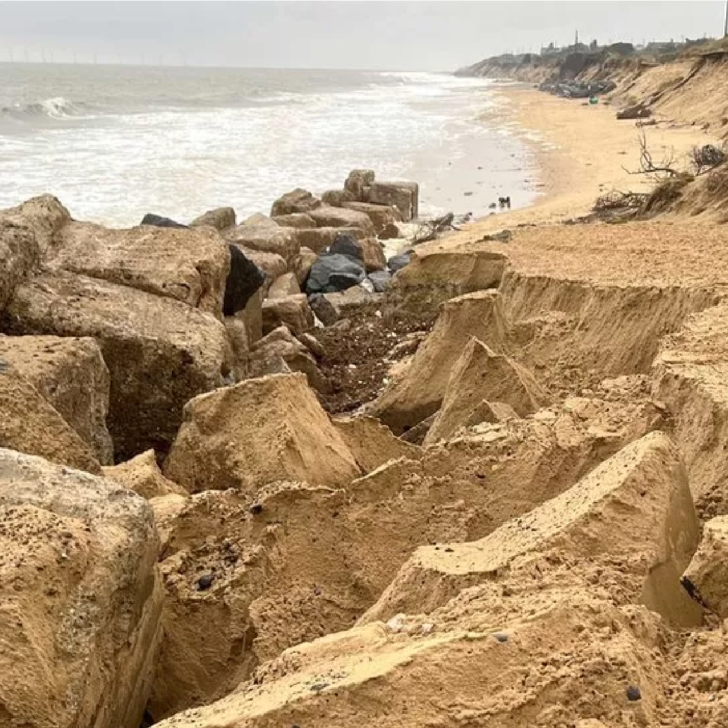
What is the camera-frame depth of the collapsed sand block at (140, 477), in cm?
403.1
